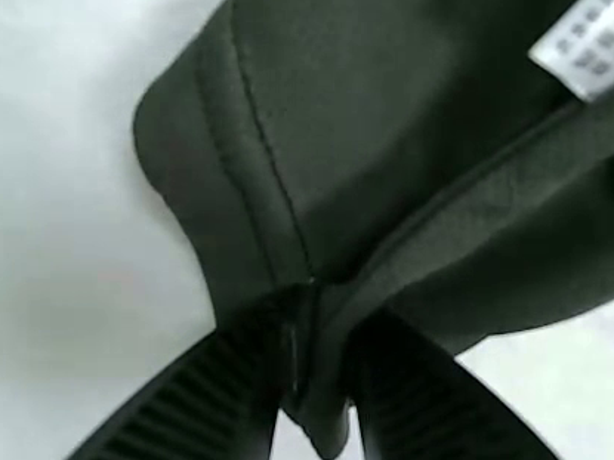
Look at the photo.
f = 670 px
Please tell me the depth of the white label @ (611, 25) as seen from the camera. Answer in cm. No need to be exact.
Approx. 10 cm
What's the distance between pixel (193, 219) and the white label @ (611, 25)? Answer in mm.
Approx. 75 mm
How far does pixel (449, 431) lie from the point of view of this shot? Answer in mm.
Approx. 89 mm
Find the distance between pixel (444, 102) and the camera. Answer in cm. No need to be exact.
Approx. 11 cm
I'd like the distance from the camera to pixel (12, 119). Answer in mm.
Approx. 116 mm
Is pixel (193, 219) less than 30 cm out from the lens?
Yes
